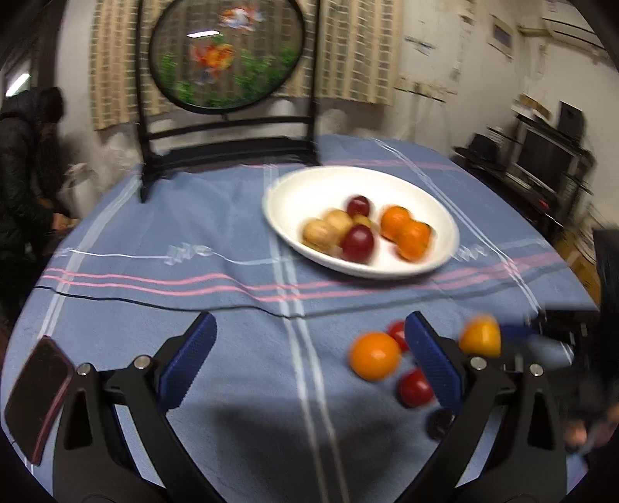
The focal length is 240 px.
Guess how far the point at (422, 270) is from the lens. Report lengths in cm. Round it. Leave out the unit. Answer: 21
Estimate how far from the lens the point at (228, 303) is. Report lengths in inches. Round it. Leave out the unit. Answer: 8
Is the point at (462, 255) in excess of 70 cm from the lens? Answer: No.
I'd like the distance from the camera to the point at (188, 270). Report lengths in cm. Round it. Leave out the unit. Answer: 23
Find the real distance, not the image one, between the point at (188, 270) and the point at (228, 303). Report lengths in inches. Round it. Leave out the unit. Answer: 3
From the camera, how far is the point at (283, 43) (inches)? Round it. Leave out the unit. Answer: 12
